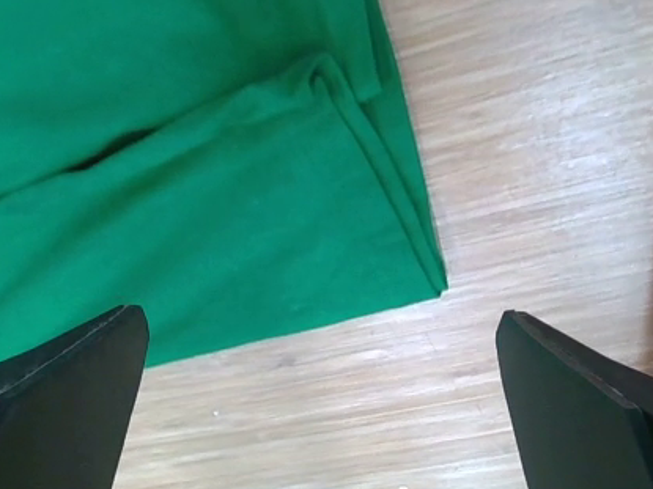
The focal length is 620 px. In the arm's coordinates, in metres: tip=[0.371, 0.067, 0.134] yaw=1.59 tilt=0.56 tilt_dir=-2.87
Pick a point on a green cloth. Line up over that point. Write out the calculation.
Green cloth: pixel (110, 87)
Spot straight below the gripper: (362, 203)
Offset right in the picture: about -0.104 m
Offset up in the picture: about 0.045 m
Picture right, in the arm's axes = (cos(yaw), sin(yaw)) = (cos(1.59), sin(1.59)) = (-0.019, 1.000)
Picture up, in the arm's axes = (-sin(yaw), cos(yaw)) = (-1.000, -0.019)
Move = offset right * picture right + offset up * picture up = -0.104 * (-0.019, 1.000) + 0.045 * (-1.000, -0.019) = (-0.043, -0.105) m
New position = tip + move = (0.371, 0.067) + (-0.043, -0.105) = (0.328, -0.038) m
Length of the move = sqrt((-0.043)^2 + (-0.105)^2) = 0.113 m
Lined up before the move (within 0.02 m)? 0.113 >= 0.02, so no
